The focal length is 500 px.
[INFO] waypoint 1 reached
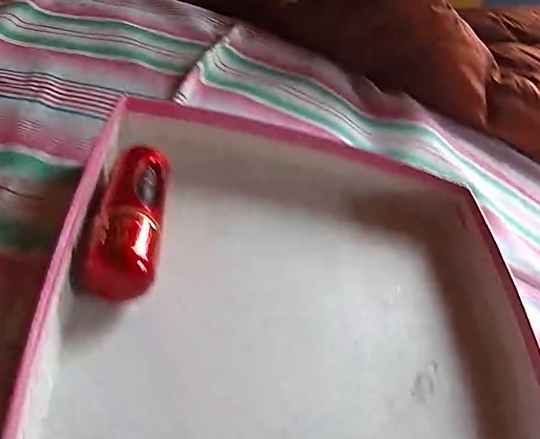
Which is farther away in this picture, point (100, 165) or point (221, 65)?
The more distant is point (221, 65).

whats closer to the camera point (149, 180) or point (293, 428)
Closer: point (293, 428)

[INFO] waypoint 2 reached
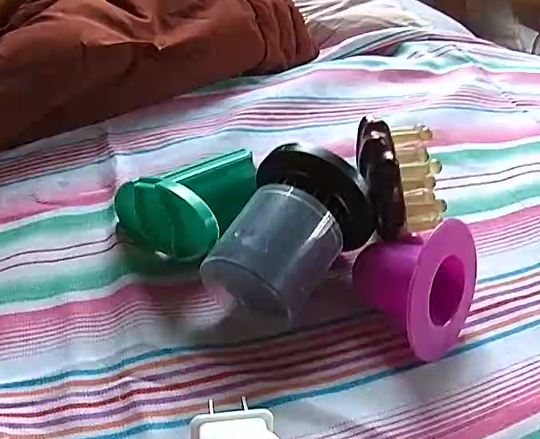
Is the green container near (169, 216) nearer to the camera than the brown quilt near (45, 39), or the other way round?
Pretty sure it's the green container.

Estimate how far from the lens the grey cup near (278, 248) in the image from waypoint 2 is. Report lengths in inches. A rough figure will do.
I'd estimate 7in.

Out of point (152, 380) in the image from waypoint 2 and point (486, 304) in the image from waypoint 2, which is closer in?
It's point (152, 380) in the image from waypoint 2.

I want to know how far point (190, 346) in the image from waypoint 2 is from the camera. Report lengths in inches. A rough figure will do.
Estimated at 7in.

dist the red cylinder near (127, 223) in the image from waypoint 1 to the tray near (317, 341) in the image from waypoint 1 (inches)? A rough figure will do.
That's roughly 3in.

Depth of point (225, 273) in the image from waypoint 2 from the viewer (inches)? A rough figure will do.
I'd estimate 7in.

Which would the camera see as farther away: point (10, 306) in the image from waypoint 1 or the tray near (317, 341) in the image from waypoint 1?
the tray near (317, 341) in the image from waypoint 1

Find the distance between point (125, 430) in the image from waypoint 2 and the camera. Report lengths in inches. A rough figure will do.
It's about 6in away.

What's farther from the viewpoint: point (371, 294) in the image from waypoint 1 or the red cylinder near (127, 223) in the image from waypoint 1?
Point (371, 294) in the image from waypoint 1 is the more distant one.

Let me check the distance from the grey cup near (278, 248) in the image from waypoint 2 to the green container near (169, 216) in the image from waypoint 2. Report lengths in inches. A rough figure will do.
Best guess: 2in.

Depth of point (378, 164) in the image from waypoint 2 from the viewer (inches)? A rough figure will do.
It's roughly 8in from the lens.

